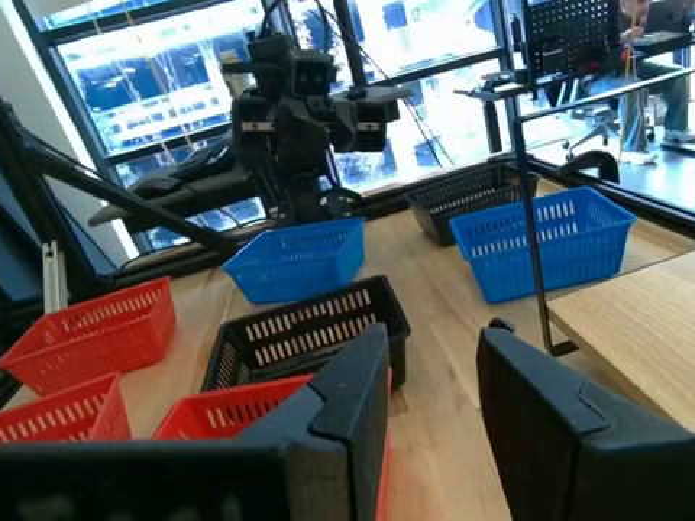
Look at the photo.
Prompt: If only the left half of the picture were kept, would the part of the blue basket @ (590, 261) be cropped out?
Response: yes

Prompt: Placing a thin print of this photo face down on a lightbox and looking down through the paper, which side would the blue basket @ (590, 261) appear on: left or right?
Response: left

